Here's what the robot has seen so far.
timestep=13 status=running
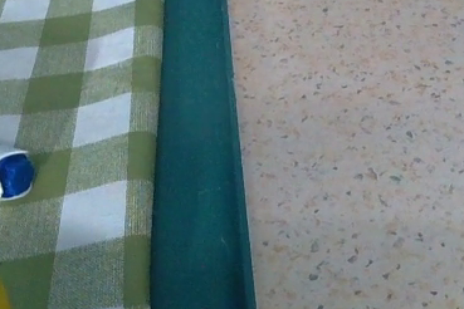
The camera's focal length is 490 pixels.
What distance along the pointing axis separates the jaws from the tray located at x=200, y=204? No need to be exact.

8 cm

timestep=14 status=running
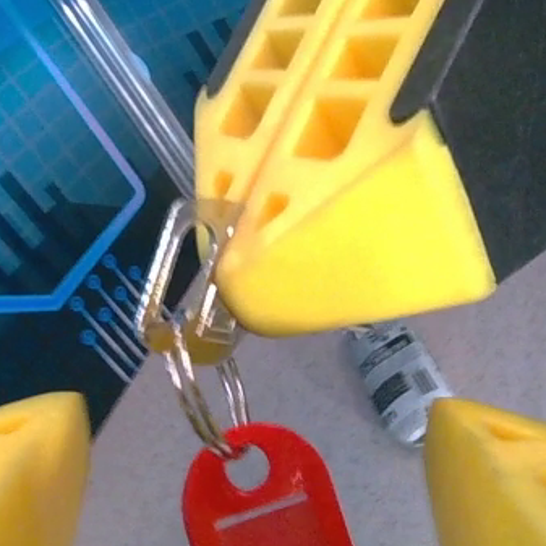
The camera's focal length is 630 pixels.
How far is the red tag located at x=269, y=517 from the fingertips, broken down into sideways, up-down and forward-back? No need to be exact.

0 cm right; 2 cm down; 0 cm back

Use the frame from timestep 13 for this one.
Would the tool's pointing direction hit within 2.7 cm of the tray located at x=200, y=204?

nope

